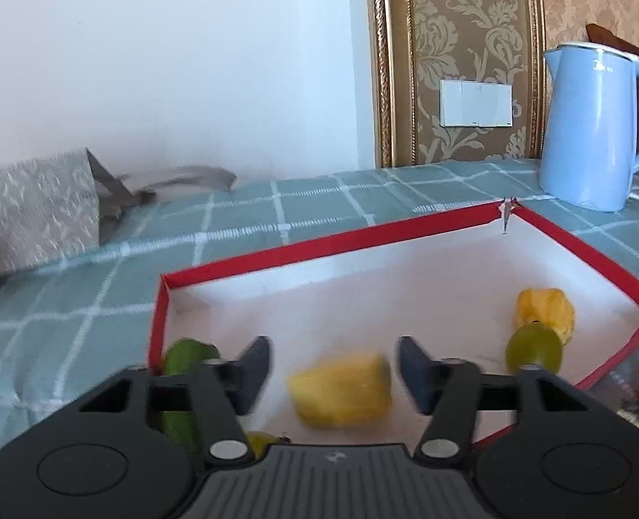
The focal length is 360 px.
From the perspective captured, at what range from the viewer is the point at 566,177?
0.406 metres

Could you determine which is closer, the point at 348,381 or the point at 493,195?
the point at 348,381

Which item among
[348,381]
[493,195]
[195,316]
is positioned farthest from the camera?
[493,195]

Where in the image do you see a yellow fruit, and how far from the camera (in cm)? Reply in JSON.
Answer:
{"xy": [546, 310], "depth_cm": 19.0}

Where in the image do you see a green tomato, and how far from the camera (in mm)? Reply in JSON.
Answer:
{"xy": [534, 350], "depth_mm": 158}

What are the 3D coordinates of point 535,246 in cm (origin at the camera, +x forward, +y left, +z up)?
(28.8, -19.8, 1.1)

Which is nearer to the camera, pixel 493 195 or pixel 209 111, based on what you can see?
pixel 493 195

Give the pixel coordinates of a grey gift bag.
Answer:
(26, 207)

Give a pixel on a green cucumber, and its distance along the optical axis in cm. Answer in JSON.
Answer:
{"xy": [182, 356], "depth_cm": 17.2}

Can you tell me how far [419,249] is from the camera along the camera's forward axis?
299 mm

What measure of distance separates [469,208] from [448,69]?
1.358ft

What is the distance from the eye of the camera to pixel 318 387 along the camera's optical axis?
6.25 inches

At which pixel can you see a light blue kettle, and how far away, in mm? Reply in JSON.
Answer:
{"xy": [598, 129], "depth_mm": 352}

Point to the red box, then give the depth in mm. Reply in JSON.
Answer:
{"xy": [320, 246], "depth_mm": 280}

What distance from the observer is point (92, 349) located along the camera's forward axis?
0.744 ft

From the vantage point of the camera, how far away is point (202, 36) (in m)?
0.544

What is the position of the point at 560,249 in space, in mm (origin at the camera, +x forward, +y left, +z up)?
(260, -206, 8)

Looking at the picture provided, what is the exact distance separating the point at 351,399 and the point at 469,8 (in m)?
0.705

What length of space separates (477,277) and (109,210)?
42.5 cm

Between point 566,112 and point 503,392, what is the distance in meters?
0.476

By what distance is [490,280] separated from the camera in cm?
26.3

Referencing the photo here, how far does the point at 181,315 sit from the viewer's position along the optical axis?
25.0cm

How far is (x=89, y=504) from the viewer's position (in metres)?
0.039
